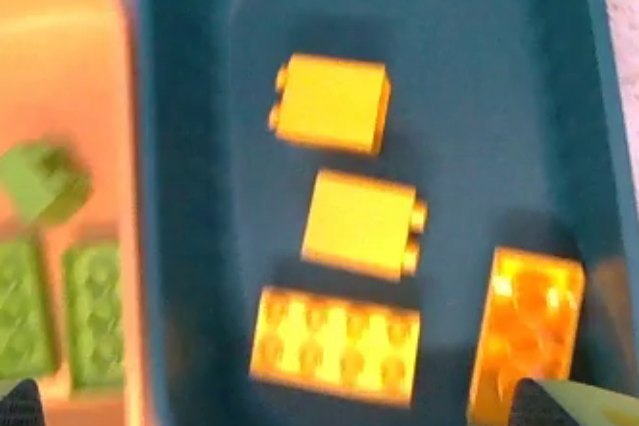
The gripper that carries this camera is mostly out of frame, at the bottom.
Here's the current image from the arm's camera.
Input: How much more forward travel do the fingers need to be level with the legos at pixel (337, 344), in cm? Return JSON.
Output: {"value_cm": 16.0}
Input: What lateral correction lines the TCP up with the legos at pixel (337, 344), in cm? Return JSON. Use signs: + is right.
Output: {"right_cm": 2.6}
